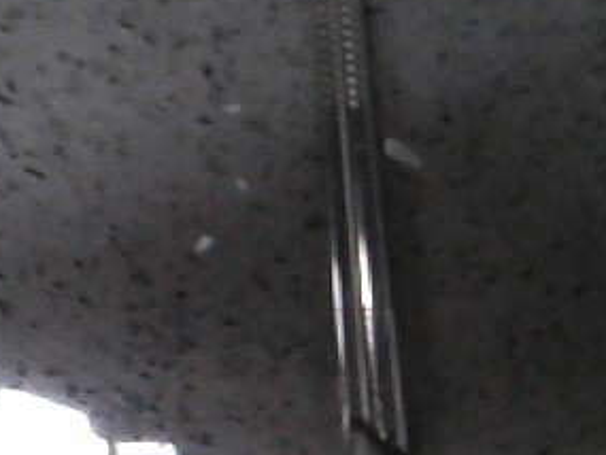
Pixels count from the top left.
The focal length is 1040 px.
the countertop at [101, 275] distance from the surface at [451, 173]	0.064m.
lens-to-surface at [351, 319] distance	0.186m.
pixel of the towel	Can't see any towel.
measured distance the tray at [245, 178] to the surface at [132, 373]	Not visible.
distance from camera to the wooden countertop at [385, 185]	Wooden countertop not visible.
